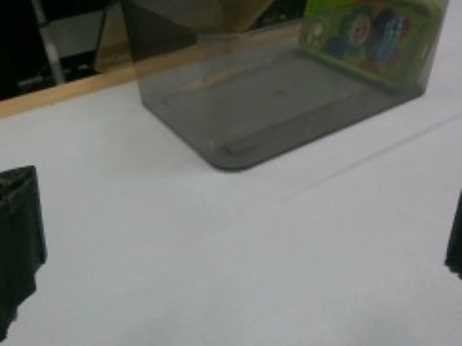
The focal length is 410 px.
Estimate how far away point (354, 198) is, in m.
0.264
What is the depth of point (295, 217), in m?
0.254
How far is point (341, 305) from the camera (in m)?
0.202
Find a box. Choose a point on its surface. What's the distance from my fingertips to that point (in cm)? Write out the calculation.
Where the fingertips would meet: pixel (242, 196), depth ≈ 11.4 cm
Box: pixel (284, 46), depth ≈ 26.1 cm
Ahead = object depth − fingertip depth = 26.1 − 11.4 = 14.7 cm
Right of the fingertips ≈ 3.9 cm
Down from the fingertips ≈ -8.5 cm
Total distance = √(ahead² + right² + down²) = √(14.7² + 3.9² + (-8.5)²) = 17.4 cm
